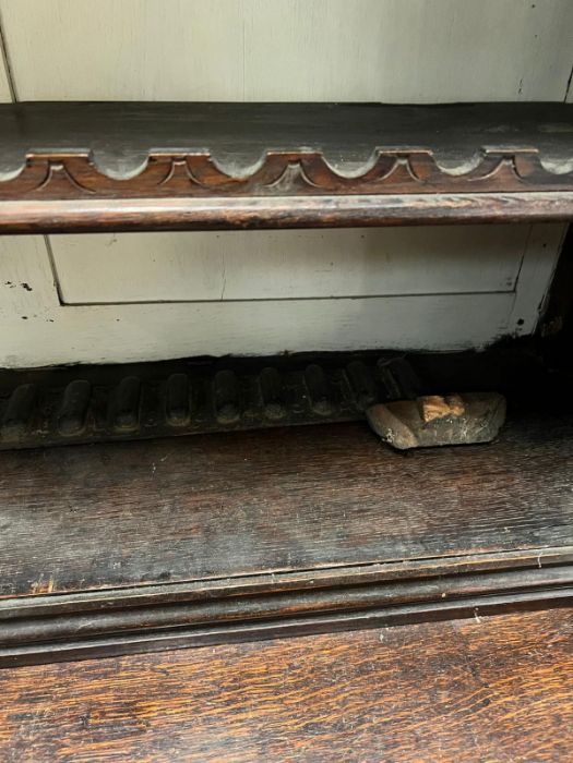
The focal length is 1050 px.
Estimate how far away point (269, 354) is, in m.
1.02
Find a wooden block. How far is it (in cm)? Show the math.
Position in the image: (439, 420)
Edge pixels: (371, 425), (504, 414)
Span in the image = sqrt((504 - 371)^2 + (425 - 414)^2) = 133 px
Real span: about 11.5 cm
Depth = focal length * real span / span in the image = 1050 * 11.5 / 133 = 90.8 cm
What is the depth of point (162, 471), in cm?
87.8
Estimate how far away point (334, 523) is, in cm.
83.5
